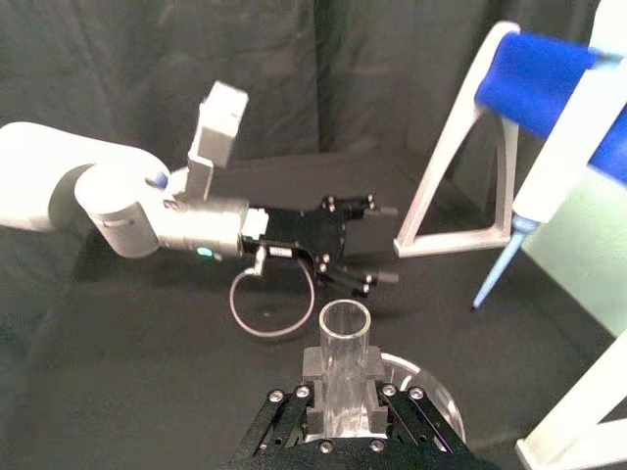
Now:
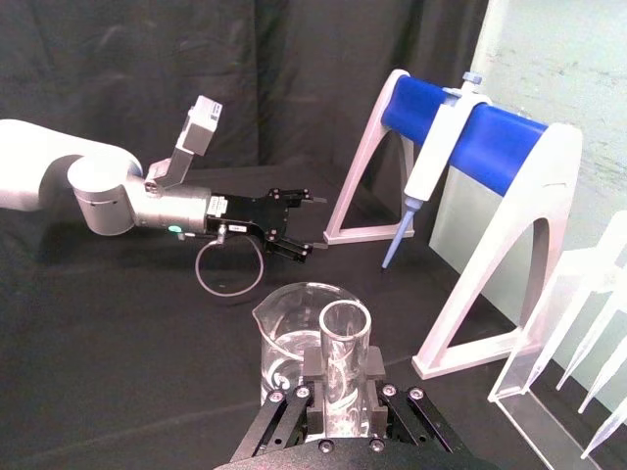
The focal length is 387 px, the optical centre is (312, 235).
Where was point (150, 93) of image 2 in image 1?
[197, 76]
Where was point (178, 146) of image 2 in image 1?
[192, 155]
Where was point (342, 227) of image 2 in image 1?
[418, 234]
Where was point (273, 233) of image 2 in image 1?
[326, 260]
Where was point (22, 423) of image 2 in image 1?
out of view
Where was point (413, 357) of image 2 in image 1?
[519, 442]
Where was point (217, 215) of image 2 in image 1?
[255, 237]
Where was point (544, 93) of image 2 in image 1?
out of view
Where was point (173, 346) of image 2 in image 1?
[202, 398]
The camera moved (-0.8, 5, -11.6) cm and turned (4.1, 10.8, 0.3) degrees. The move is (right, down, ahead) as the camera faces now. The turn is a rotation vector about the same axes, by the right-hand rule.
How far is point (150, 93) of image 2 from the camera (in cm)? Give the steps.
In image 1: (197, 76)
Lens distortion: small
Corrected for the turn = (197, 76) rotated by (-4.1, -10.8, -0.3) degrees = (116, 97)
Parallax in x = 116 - 150 = -34 px
Pixels from centre = 116 - 312 = -196 px
Depth = (focal length * move right - pixels from centre * move ahead) / parallax = (387 * (-0.8) - (-196) * (-11.6)) / (-34) = (-309.6 - 2273.6) / (-34) = -2583.2 / (-34) = 76.0 cm
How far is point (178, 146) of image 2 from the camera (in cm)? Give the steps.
In image 1: (192, 155)
Lens distortion: small
Corrected for the turn = (192, 155) rotated by (-4.1, -10.8, -0.3) degrees = (108, 179)
Parallax in x = 108 - 178 = -70 px
Pixels from centre = 108 - 312 = -204 px
Depth = (focal length * move right - pixels from centre * move ahead) / parallax = (387 * (-0.8) - (-204) * (-11.6)) / (-70) = (-309.6 - 2366.4) / (-70) = -2676 / (-70) = 38.2 cm
